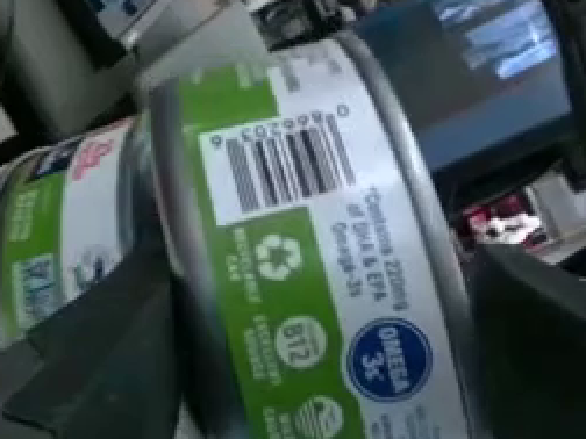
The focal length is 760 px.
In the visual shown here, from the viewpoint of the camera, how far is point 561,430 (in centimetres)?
8.8

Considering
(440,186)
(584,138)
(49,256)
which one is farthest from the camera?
(440,186)

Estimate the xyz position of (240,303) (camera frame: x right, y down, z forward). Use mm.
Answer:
(-7, 10, 97)

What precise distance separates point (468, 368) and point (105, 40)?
690mm

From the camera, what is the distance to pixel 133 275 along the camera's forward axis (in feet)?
0.306

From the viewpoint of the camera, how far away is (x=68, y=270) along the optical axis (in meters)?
0.133

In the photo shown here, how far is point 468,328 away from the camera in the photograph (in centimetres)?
10.1

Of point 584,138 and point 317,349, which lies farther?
point 584,138

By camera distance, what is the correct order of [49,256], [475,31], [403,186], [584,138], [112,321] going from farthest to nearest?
[475,31]
[584,138]
[49,256]
[403,186]
[112,321]

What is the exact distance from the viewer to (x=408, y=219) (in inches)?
3.93

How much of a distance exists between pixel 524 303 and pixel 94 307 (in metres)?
0.051

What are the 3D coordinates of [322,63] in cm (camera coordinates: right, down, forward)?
(0.4, -2.4, 11.3)

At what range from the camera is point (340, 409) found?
3.87 inches

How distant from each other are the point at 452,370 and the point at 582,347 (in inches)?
0.85

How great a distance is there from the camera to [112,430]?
0.245ft

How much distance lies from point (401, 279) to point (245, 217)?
22 mm

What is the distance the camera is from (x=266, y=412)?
98 mm

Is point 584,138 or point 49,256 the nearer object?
point 49,256

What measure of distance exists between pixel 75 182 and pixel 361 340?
0.228 ft

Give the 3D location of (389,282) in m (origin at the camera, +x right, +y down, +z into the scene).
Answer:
(0.012, 0.008, 0.098)

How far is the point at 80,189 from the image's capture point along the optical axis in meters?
0.140

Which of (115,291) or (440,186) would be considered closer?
(115,291)

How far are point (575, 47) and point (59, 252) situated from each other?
23.4 cm
